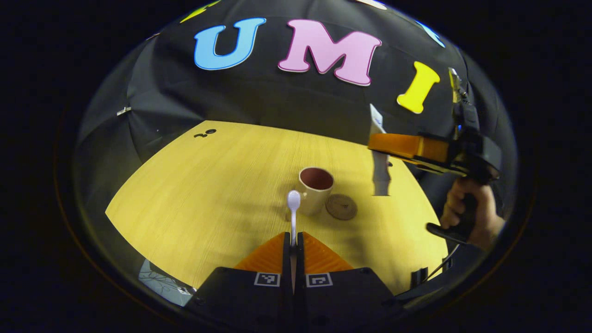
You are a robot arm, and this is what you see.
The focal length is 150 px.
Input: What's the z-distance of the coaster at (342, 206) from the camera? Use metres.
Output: 0.354 metres from the camera.
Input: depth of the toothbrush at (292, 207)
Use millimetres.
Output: The depth is 147 millimetres.
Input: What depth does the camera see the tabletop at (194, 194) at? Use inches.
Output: Maybe 12.4 inches.
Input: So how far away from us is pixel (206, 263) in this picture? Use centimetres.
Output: 19.0 centimetres, roughly.
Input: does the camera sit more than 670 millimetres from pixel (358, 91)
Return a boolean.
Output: False
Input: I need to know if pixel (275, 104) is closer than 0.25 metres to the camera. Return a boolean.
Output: False
